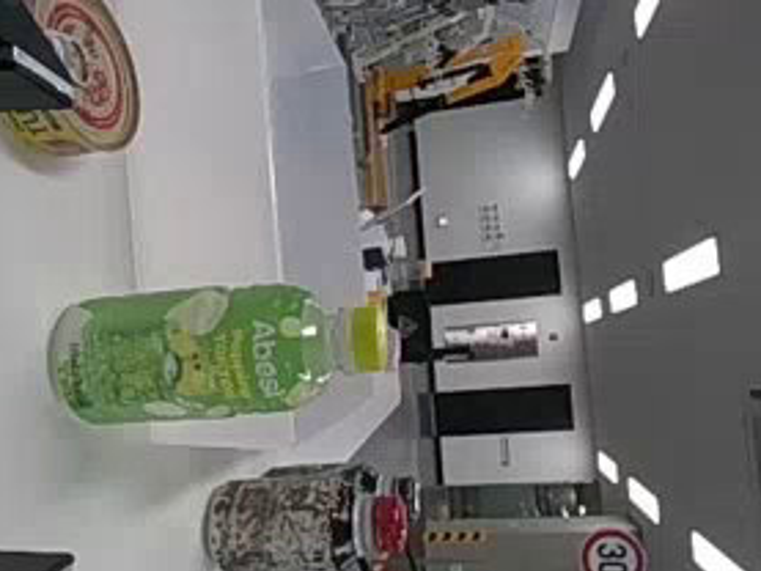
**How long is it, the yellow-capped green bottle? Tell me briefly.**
close to 0.158 m

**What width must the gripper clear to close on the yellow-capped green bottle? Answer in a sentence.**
It measures about 0.059 m.

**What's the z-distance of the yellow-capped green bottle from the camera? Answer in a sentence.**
The camera is 0.268 m from the yellow-capped green bottle.

